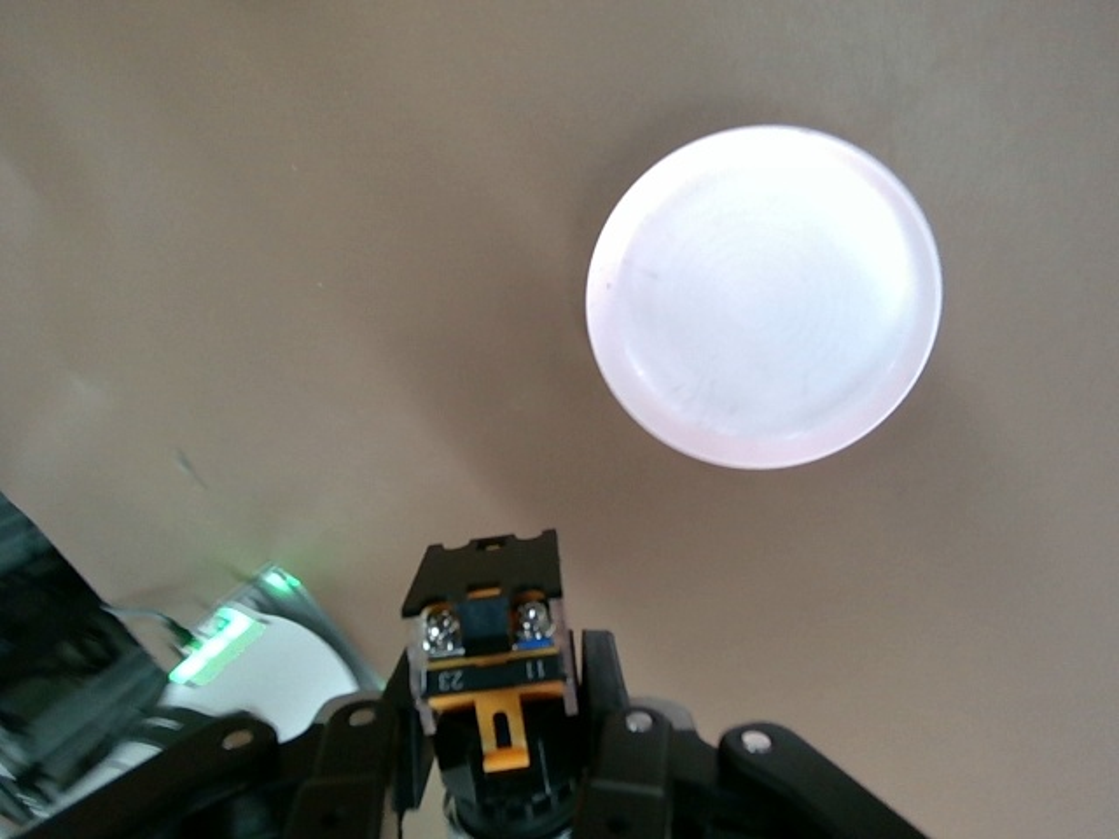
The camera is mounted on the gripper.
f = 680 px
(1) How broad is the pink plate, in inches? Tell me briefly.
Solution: Close to 7 inches.
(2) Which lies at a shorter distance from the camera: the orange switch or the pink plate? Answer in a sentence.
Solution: The orange switch is closest.
